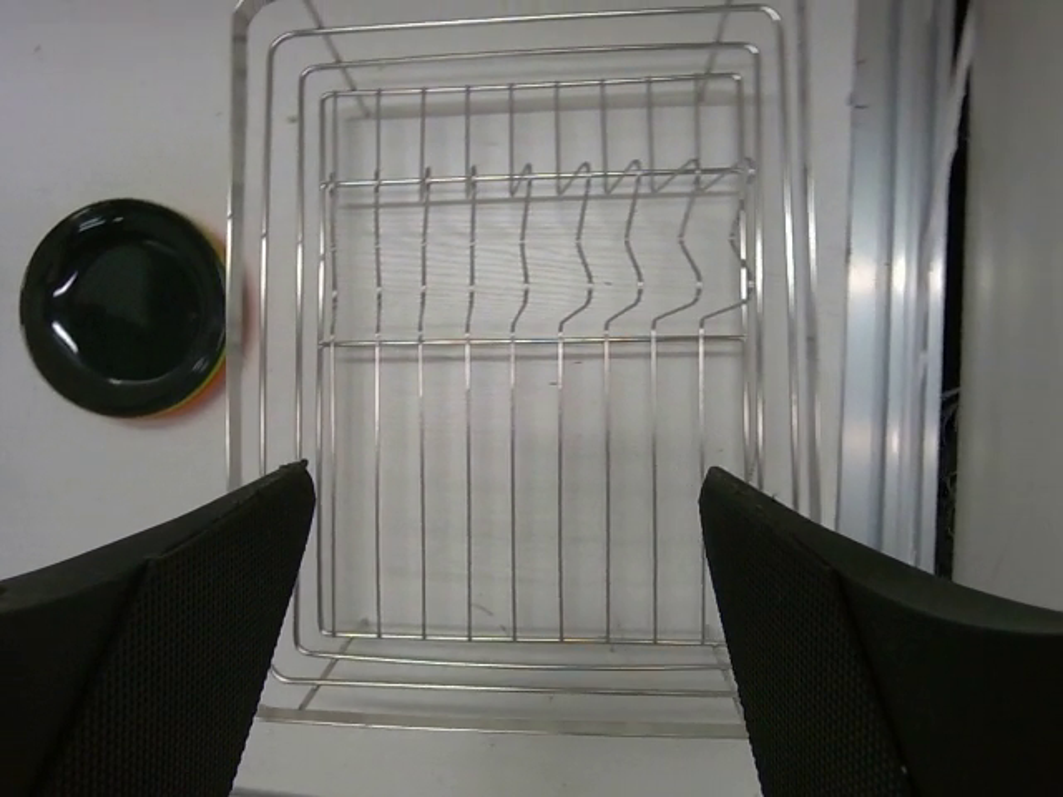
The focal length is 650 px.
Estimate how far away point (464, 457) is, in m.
0.447
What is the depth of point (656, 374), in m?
0.436
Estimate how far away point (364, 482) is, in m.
0.454
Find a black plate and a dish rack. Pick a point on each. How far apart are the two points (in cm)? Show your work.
Black plate: at (123, 286), depth ≈ 45.5 cm
Dish rack: at (522, 244), depth ≈ 44.4 cm
Difference across the image ≈ 28.3 cm
Depth difference = 45.5 - 44.4 = 1.1 cm
Distance = √(difference across the image² + depth difference²) = √(28.3² + 1.1²) = 28.3 cm
